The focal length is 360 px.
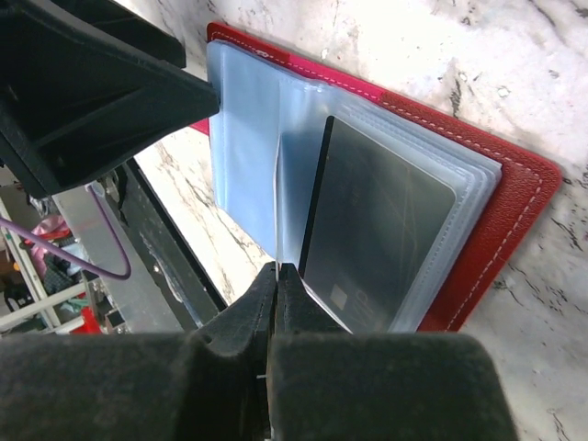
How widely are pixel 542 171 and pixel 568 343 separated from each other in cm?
5.5

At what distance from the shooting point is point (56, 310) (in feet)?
5.92

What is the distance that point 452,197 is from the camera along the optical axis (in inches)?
3.93

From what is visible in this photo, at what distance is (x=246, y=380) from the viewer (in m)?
0.05

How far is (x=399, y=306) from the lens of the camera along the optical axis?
0.430 ft

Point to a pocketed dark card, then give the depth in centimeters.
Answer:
(377, 230), 12.6 centimeters

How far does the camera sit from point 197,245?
11.73 inches

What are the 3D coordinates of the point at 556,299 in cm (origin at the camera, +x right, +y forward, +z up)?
(7.6, 10.5, -2.3)

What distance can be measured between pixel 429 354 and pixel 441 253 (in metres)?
0.08

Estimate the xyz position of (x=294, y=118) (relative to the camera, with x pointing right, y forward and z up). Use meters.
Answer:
(-0.001, 0.141, 0.041)

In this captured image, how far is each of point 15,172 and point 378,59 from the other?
0.13m

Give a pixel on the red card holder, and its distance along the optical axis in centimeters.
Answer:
(514, 211), 9.8 centimeters

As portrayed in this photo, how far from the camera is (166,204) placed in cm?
31.4

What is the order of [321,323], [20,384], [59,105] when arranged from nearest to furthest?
[20,384] < [321,323] < [59,105]

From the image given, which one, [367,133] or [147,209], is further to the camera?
[147,209]

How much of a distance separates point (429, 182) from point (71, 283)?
219.5 centimetres

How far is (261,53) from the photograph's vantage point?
0.492 ft

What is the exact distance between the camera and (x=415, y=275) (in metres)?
0.12

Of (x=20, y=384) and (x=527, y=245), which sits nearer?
(x=20, y=384)
